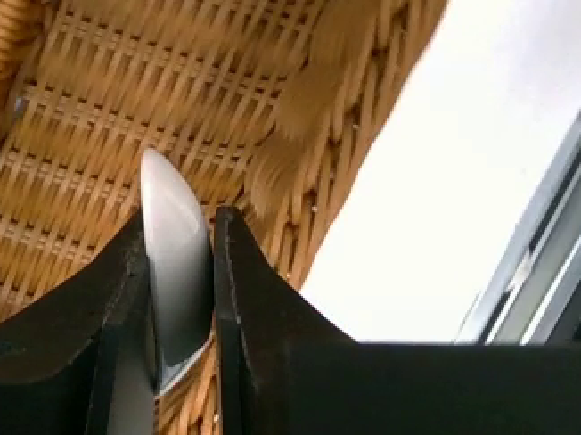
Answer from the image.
1. Which one is less deep in the scene, the spot at pixel (275, 45) or the spot at pixel (136, 287)?
spot at pixel (136, 287)
2. How far is the spot at pixel (523, 27) from where the picture was taken? (Unit: inches)
9.9
3. Guess how far the spot at pixel (129, 88) is from the lens. (Unit: inches)
9.0
